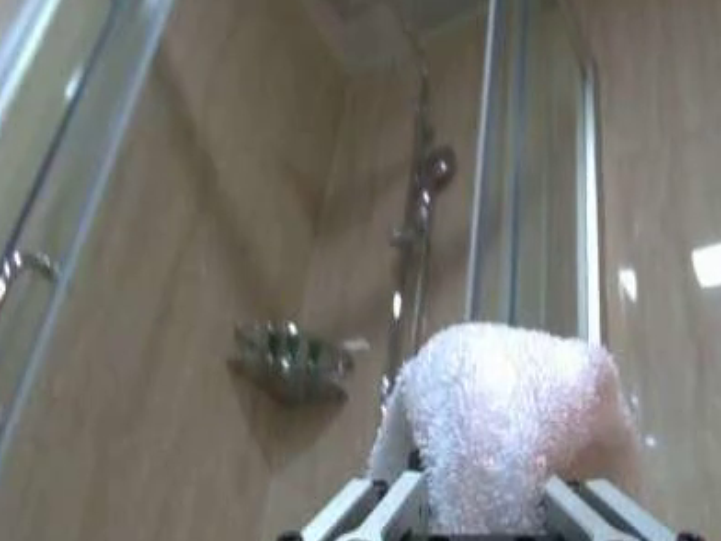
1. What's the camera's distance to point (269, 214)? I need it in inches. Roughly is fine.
approximately 69in
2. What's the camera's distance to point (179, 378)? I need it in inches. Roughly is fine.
approximately 57in
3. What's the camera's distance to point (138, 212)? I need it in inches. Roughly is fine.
approximately 56in
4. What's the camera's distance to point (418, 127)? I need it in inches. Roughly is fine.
approximately 71in
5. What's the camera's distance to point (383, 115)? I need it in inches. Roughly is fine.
approximately 76in
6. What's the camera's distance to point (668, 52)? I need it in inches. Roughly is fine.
approximately 54in
